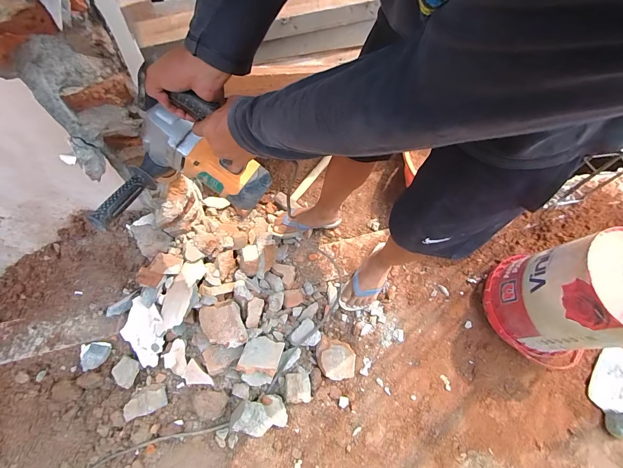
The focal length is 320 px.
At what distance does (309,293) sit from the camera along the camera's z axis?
1.046 m

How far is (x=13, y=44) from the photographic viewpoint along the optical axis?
1.333 ft

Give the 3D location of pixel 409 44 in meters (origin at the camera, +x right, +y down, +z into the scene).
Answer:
(0.067, -0.128, 0.214)

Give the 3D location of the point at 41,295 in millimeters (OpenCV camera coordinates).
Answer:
(-849, 194, 996)

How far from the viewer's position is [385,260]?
894mm

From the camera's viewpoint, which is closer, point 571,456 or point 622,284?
point 622,284

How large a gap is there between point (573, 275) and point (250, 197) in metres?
0.786

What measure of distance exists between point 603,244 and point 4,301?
173.2 centimetres

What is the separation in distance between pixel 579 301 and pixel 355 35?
1.021 metres

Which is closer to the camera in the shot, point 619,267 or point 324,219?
point 619,267

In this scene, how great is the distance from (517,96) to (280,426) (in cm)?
95.7

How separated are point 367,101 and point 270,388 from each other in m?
0.890

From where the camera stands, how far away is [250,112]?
38.6 centimetres

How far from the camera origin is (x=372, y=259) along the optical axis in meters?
1.022

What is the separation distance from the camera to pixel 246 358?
2.859ft

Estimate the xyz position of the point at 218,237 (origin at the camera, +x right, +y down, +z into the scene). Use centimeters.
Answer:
(-29.0, 1.0, 98.8)

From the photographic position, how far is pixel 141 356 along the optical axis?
925 millimetres

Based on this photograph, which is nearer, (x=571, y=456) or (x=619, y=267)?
(x=619, y=267)

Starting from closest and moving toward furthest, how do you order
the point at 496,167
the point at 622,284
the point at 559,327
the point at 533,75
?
the point at 533,75 → the point at 496,167 → the point at 622,284 → the point at 559,327

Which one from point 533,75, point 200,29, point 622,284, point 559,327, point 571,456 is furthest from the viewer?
point 571,456

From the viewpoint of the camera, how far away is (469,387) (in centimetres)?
99.4

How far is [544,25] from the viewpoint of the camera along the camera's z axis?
12.6 centimetres

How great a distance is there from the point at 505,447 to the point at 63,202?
1.442m
